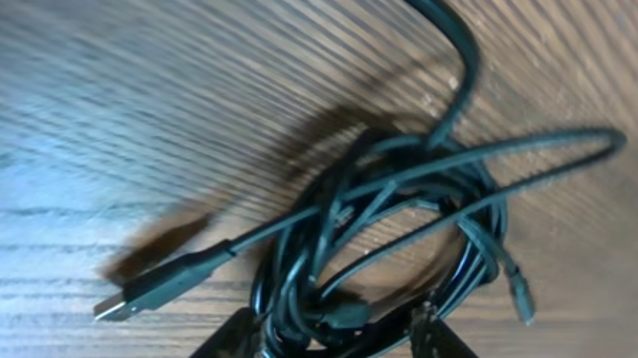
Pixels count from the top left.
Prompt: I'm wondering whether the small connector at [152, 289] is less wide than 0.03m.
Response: Yes.

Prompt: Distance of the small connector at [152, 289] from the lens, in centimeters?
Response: 15.5cm.

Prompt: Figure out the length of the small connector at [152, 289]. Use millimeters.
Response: 55mm.

